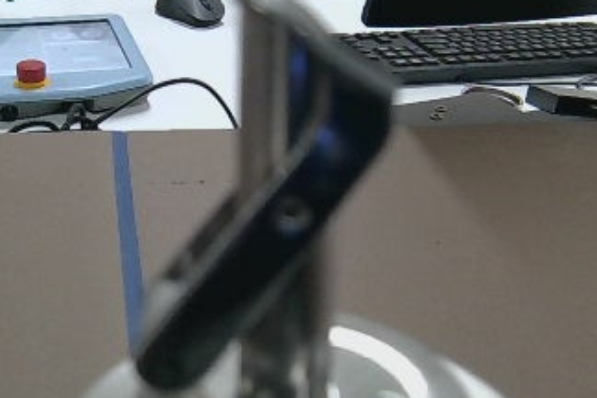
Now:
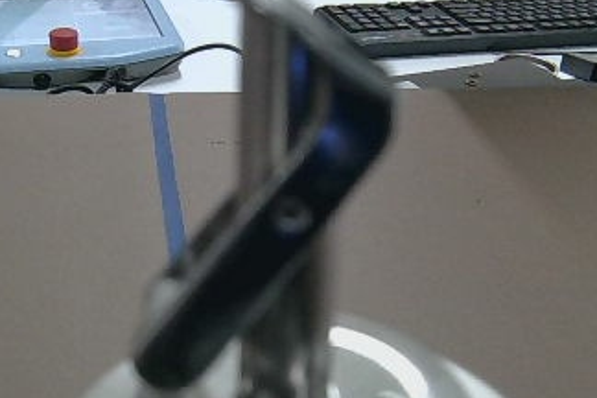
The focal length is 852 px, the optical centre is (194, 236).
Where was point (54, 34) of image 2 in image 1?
[21, 66]
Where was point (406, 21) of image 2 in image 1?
[374, 51]
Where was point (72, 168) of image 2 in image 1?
[31, 210]
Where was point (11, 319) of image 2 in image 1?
out of view
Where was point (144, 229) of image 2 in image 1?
[102, 274]
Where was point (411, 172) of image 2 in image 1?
[372, 212]
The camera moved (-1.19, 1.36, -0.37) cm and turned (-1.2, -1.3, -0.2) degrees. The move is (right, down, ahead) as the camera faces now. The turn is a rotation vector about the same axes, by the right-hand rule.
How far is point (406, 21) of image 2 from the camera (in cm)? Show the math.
In image 1: (374, 51)
Lens distortion: small
With the camera's turn undone = (374, 51) rotated by (1.2, 1.3, 0.2) degrees = (396, 32)
Shift in y = 32 - 21 = 11 px
Pixels from centre = 32 - 236 = -204 px
Depth = (focal length * move down - pixels from centre * move ahead) / shift = (852 * 1.36 - (-204) * (-0.37)) / 11 = (1158.72 - 75.48) / 11 = 1083.24 / 11 = 98.5 cm
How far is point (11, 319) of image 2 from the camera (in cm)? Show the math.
In image 1: out of view, so can't triangulate
Depth by eye ~ 38.1 cm
